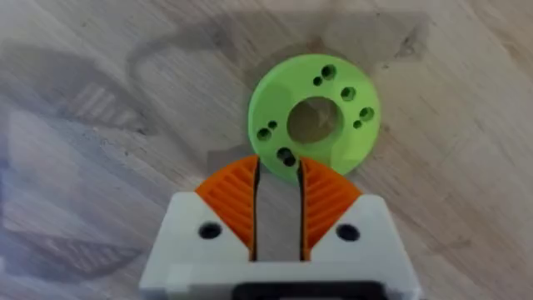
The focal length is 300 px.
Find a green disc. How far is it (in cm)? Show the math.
Pixel: (311, 75)
Edge pixels: (248, 125), (379, 106)
Apparent size = sqrt((379 - 248)^2 + (125 - 106)^2) = 132 px
True size ≈ 8.7 cm
Distance = focal length * true size / apparent size = 300 * 8.7 / 132 = 19.8 cm
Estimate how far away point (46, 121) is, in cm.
21.1
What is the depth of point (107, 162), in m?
0.22
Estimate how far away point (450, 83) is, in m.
0.22
